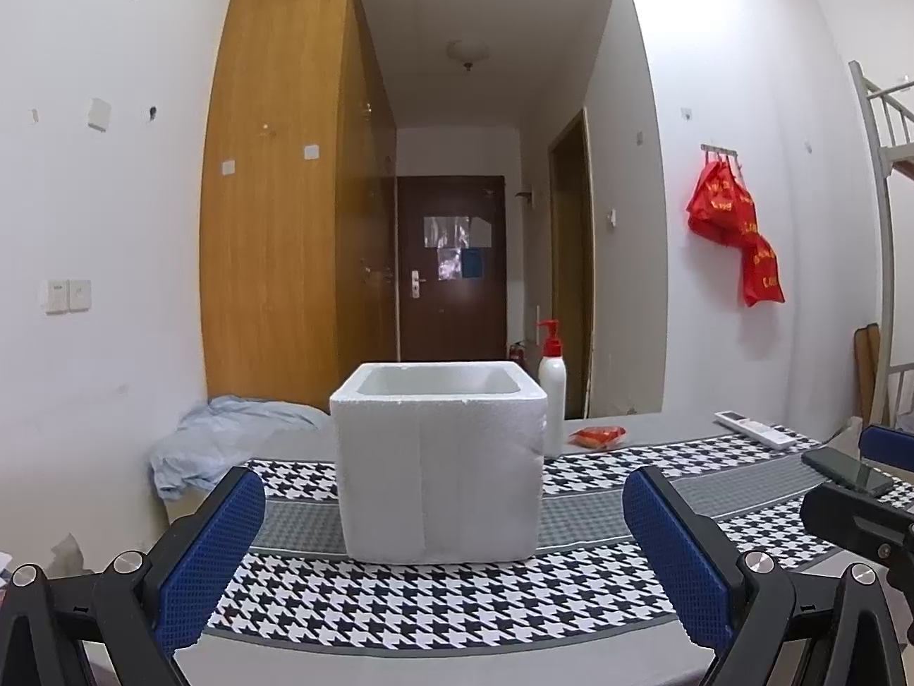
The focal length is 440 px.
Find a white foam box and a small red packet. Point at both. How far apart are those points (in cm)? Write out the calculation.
White foam box: at (440, 459), depth ≈ 35.0 cm
Small red packet: at (599, 435), depth ≈ 63.7 cm
Difference in the image plane ≈ 25.1 cm
Depth difference = 63.7 − 35.0 = 28.7 cm
Straight-line distance = √(difference in the image plane² + depth difference²) = √(25.1² + 28.7²) = 38.1 cm
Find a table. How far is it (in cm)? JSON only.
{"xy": [454, 607], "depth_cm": 30.7}
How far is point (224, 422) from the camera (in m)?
1.450
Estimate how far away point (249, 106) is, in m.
1.492
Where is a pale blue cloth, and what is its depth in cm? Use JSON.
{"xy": [221, 434], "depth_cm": 134.4}
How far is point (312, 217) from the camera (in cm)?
156.5
